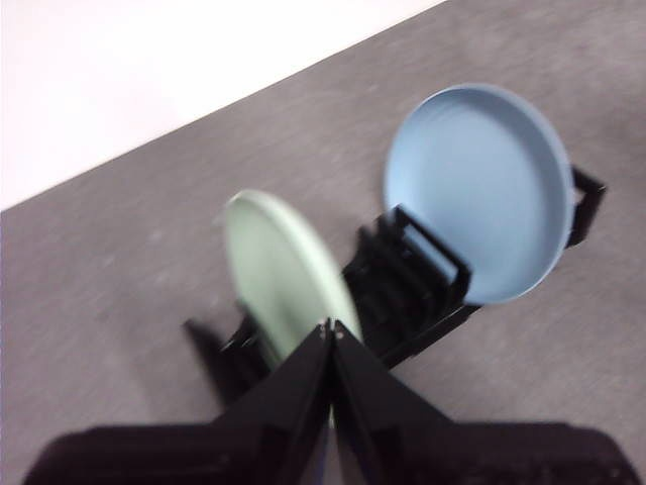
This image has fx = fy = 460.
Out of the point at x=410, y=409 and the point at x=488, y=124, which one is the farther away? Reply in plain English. the point at x=488, y=124
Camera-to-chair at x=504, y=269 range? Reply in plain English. I don't see any chair in this image.
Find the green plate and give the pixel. x=289, y=272
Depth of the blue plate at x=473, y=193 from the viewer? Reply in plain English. Roughly 45.1 centimeters from the viewpoint.
